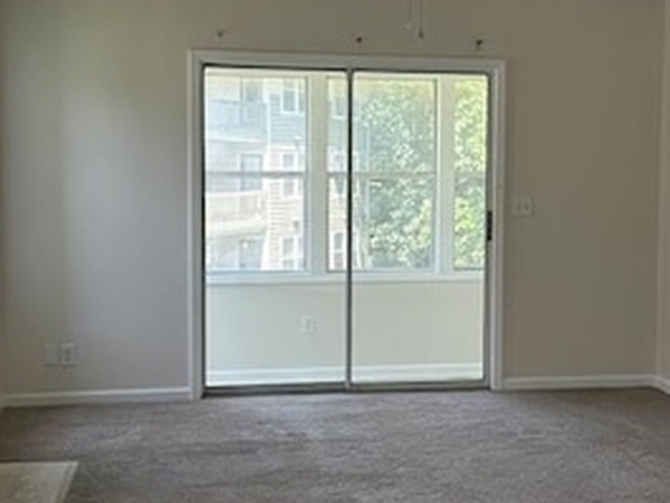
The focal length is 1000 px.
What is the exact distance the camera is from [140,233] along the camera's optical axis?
5.90 metres

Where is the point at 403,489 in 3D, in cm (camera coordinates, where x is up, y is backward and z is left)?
(-102, -428, -30)

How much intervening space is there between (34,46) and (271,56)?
4.33 feet

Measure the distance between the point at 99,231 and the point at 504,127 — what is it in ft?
8.10

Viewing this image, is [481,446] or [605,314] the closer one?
[481,446]

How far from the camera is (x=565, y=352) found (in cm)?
621

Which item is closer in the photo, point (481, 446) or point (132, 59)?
point (481, 446)

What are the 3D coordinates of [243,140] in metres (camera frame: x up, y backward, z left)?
(0.73, -6.56, 0.58)

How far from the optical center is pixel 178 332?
5968 mm

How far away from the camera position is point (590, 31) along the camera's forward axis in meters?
6.05

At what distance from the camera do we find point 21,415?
5654 mm

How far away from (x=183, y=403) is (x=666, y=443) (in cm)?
274

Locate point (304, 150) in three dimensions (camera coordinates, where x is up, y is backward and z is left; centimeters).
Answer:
(67, -666, 19)

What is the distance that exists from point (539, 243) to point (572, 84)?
1.01 m

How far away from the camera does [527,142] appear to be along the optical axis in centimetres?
605

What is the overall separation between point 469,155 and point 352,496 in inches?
120

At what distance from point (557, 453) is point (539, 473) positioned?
1.18 ft

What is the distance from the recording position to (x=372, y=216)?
6.65 m

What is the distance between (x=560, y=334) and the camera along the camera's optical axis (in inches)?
244

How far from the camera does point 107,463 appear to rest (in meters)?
4.72

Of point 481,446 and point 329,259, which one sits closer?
point 481,446
